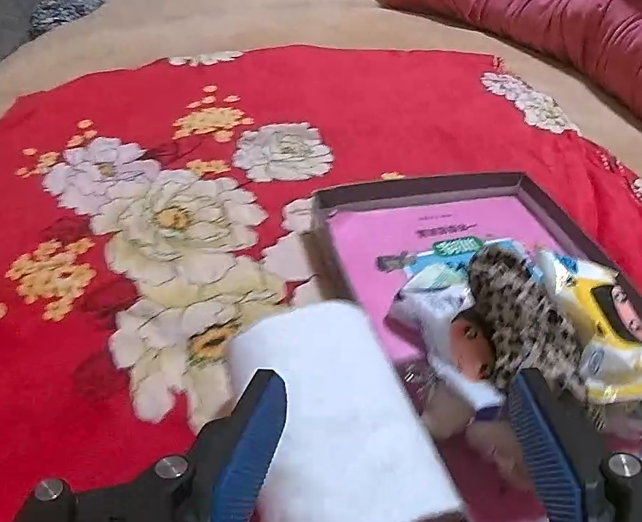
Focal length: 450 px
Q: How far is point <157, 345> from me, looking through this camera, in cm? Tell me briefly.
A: Maybe 29.8 centimetres.
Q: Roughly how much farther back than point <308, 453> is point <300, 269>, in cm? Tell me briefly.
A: Roughly 17.5 centimetres.
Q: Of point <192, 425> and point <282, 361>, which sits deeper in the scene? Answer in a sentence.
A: It's point <192, 425>.
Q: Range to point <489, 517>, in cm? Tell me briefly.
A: Approximately 20.5 centimetres.
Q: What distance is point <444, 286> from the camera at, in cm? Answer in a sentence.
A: I'd estimate 26.8 centimetres.
